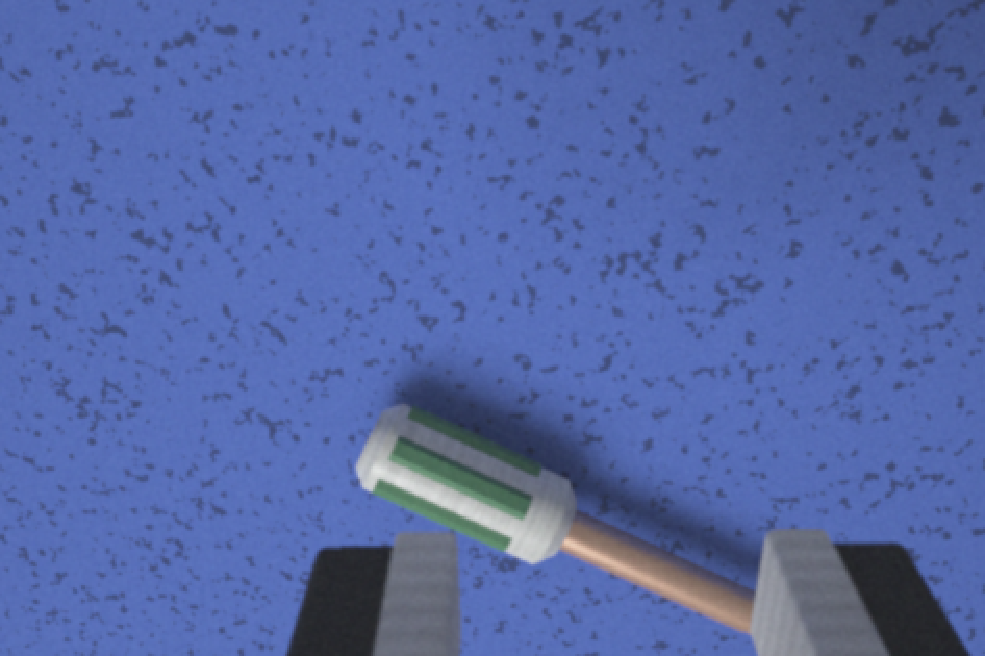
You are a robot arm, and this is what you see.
the screwdriver range from camera: 16.4 centimeters.
lateral gap from the jaws to the screwdriver: Left by 0.8 centimeters.
axial distance tip to point <902, 436>: 7.1 centimeters.
end effector line-up move for point <540, 90>: Left by 0.6 centimeters and up by 3.7 centimeters.
